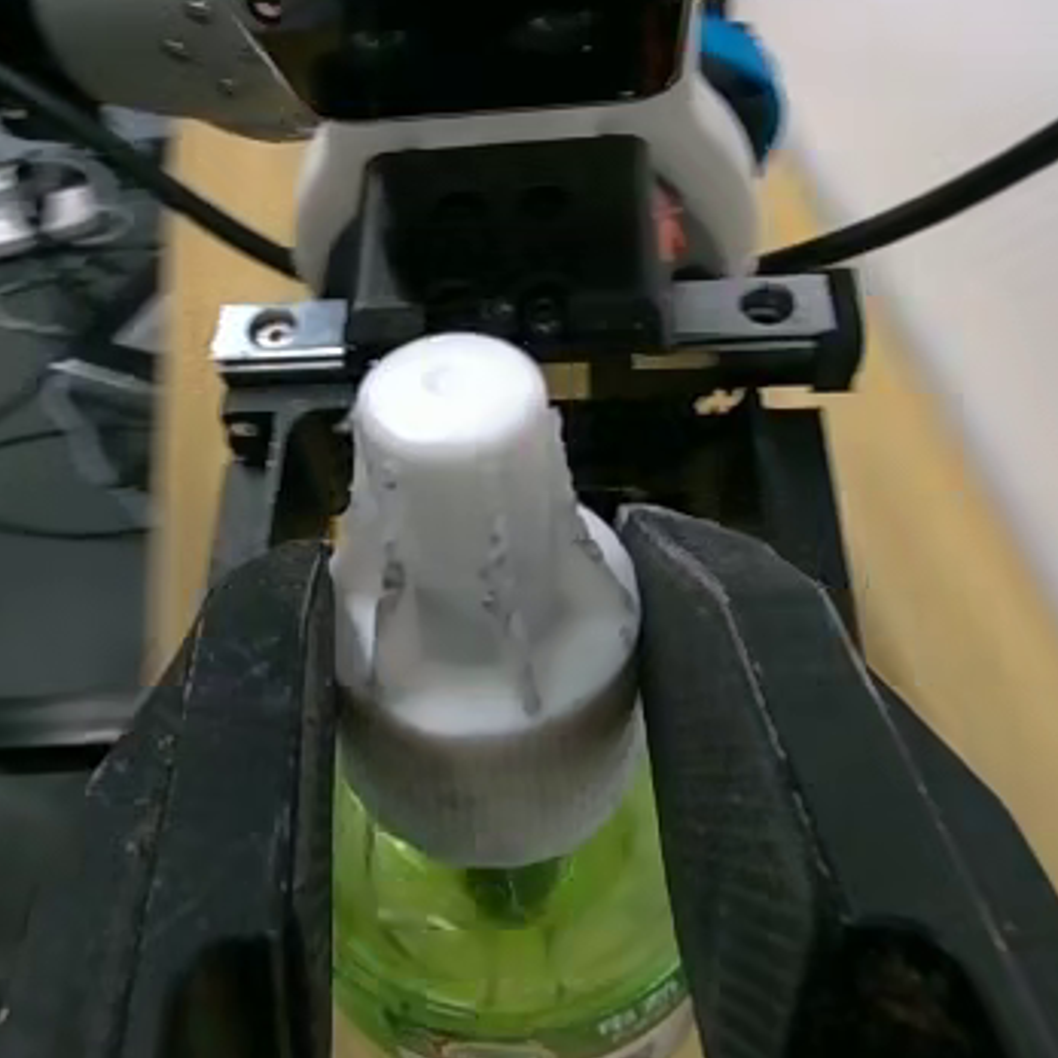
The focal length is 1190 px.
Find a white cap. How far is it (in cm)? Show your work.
Pixel: (489, 730)
Edges: (340, 605), (636, 595)
Apparent span = sqrt((636 - 340)^2 + (605 - 595)^2) = 296 px
Actual span: about 2.3 cm
Depth = focal length * actual span / apparent span = 1190 * 2.3 / 296 = 9.2 cm
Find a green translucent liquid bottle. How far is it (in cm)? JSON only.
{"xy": [522, 992], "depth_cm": 10.8}
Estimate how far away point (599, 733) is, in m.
0.091
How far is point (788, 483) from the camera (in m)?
0.143
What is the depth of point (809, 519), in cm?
14.0
